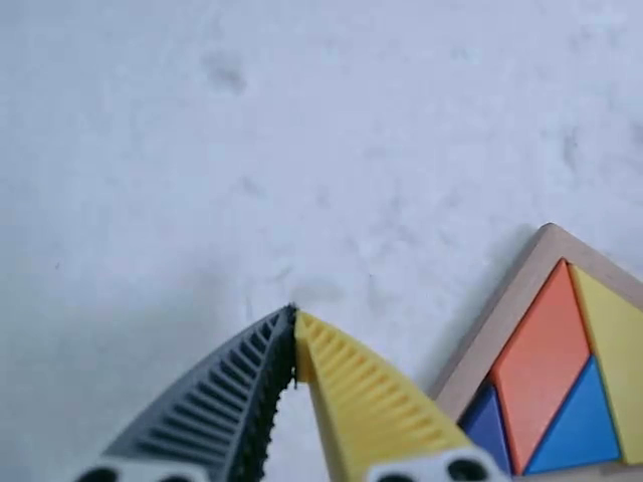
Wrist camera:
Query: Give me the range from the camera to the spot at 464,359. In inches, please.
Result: From the look of it, the spot at 464,359 is 6.1 inches from the camera.
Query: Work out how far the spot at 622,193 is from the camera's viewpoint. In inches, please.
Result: The picture puts the spot at 622,193 at a depth of 7.1 inches.
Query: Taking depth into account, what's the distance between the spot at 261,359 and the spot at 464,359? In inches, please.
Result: A string stretched from the spot at 261,359 to the spot at 464,359 would measure 3.2 inches.
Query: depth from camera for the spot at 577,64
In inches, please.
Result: Relative to the camera, the spot at 577,64 sits at a depth of 7.6 inches.
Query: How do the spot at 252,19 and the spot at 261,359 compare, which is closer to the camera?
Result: Of the spot at 252,19 and the spot at 261,359, the camera is closer to the spot at 261,359.
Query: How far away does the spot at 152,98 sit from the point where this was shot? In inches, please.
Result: The estimated depth of the spot at 152,98 from the camera is 7.2 inches.
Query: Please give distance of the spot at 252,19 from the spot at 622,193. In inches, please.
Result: The direct distance between the spot at 252,19 and the spot at 622,193 works out to 6.5 inches.
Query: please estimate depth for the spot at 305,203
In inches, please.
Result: The spot at 305,203 sits 6.9 inches from the camera.
